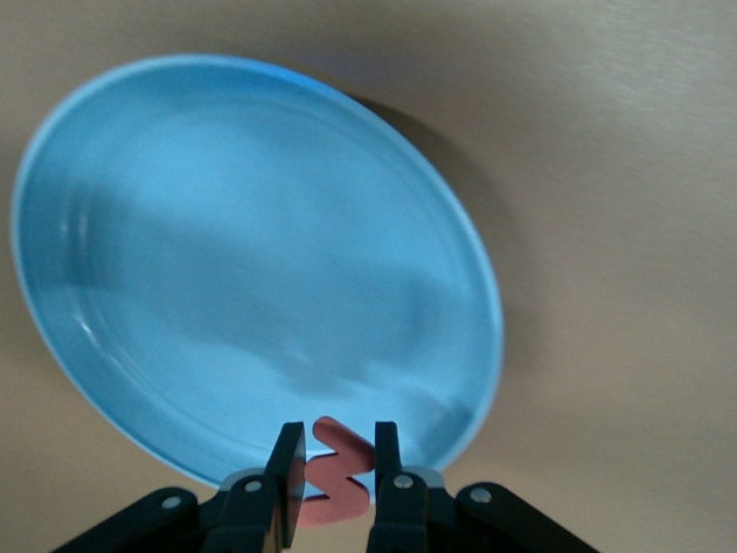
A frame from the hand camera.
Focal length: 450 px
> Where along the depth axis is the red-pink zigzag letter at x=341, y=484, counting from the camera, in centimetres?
15.4 cm.
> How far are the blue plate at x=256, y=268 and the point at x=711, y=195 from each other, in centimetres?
16.0 cm.
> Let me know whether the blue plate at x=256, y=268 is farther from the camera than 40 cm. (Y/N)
N.
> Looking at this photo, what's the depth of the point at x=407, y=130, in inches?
6.0 in.
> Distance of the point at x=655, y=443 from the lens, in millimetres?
182 mm.
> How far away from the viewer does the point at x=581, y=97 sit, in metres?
0.137 m.
